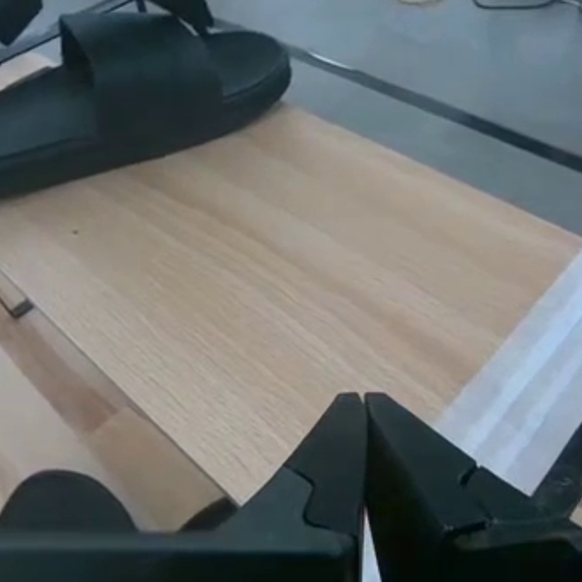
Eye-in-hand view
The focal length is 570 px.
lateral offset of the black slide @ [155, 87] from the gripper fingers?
9.5 cm to the left, roughly.
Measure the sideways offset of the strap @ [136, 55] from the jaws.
10.5 cm to the left, more or less.
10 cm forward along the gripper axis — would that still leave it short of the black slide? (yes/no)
Yes.
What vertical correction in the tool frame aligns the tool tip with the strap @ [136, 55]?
Nudge it 8.0 cm up.
